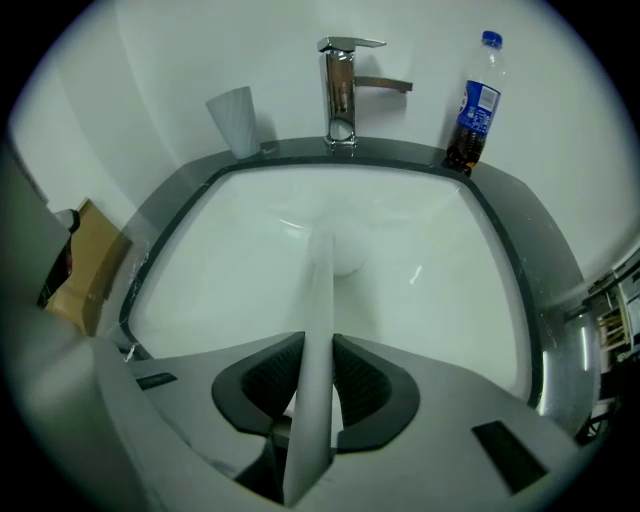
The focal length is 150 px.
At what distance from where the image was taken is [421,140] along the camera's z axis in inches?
9.64

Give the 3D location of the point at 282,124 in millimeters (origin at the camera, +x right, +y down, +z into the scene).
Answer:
(-84, -292, 274)

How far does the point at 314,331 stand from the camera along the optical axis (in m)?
0.104

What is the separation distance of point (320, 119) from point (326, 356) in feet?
1.293

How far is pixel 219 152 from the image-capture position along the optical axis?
1.108 ft

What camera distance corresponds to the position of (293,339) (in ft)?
0.306

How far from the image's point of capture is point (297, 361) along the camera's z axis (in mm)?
92

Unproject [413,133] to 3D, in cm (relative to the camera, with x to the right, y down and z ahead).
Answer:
(19.8, -25.5, 23.8)

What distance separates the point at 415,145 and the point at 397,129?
5.4 cm

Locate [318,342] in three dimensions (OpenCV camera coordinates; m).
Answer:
(-0.001, 0.063, 0.099)

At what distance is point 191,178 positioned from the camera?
0.940 ft

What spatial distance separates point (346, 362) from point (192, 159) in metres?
0.622

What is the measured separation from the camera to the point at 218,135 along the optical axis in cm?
29.5

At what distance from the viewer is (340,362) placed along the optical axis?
8.5 cm

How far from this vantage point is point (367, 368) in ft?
0.199
